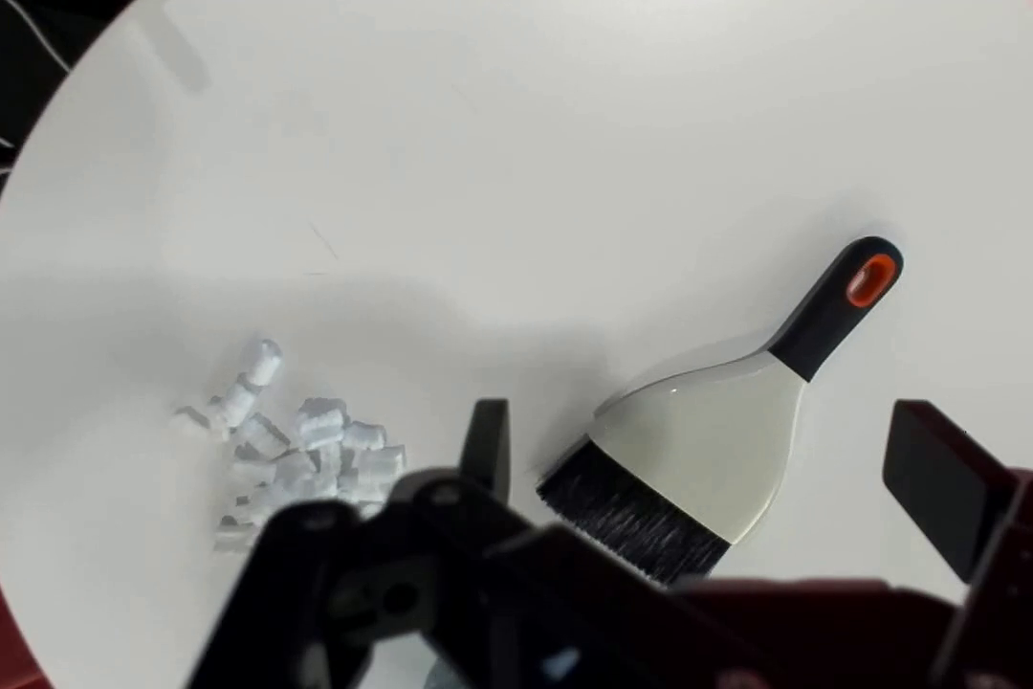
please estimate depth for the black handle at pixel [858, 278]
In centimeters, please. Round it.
Roughly 45 cm
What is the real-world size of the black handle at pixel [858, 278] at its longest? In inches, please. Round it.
Roughly 4 in
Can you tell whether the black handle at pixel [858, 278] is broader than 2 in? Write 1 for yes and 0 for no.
0
